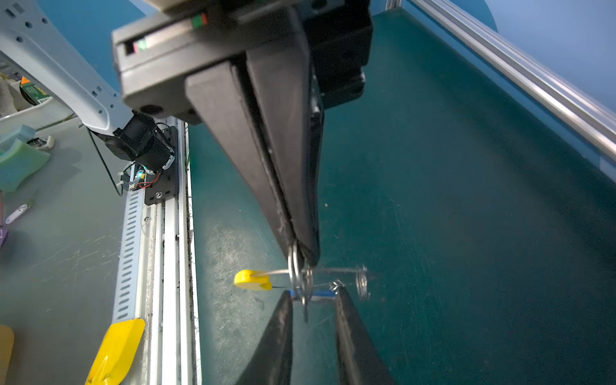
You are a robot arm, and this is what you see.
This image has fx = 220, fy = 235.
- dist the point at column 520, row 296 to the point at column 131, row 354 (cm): 57.2
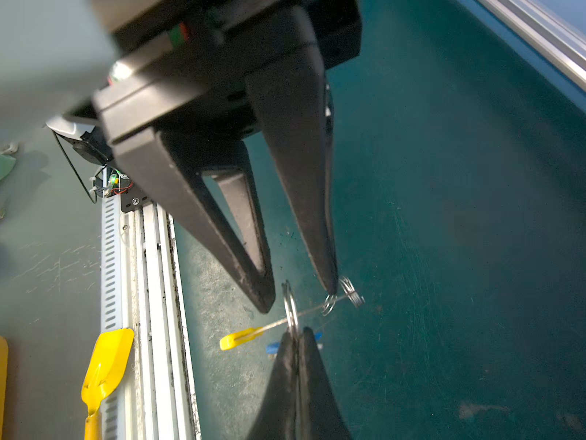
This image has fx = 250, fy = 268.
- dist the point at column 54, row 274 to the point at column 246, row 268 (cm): 57.5
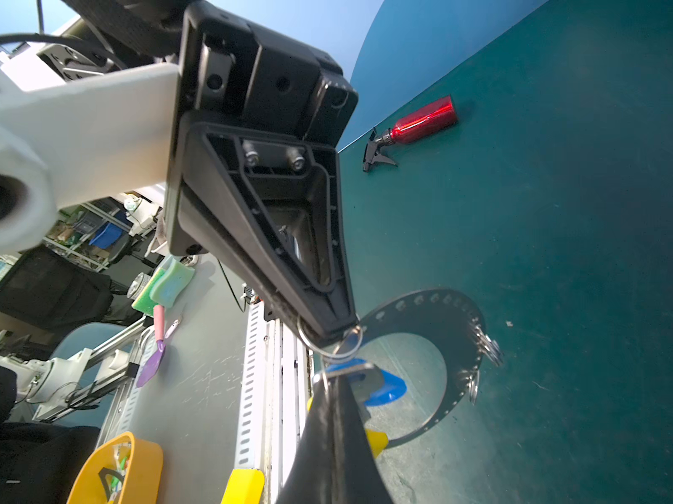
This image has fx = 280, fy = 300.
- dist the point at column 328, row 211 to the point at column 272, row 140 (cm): 3.5
